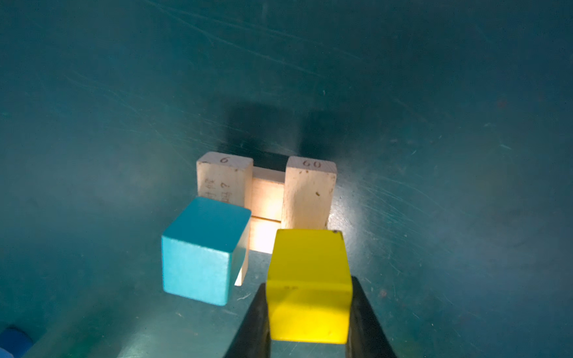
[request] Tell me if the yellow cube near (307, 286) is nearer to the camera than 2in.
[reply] Nope.
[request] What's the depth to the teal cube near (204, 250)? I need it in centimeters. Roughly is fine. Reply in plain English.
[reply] Looking through the camera, the teal cube near (204, 250) is about 9cm away.
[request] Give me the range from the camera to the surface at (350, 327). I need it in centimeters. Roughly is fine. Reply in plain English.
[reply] The camera sees the surface at (350, 327) at a depth of 8cm.
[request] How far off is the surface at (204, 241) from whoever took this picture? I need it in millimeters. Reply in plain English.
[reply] The surface at (204, 241) sits 95mm from the camera.
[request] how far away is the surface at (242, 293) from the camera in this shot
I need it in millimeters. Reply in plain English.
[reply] The distance from the camera to the surface at (242, 293) is 189mm.
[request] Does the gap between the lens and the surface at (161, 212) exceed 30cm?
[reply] Nope.
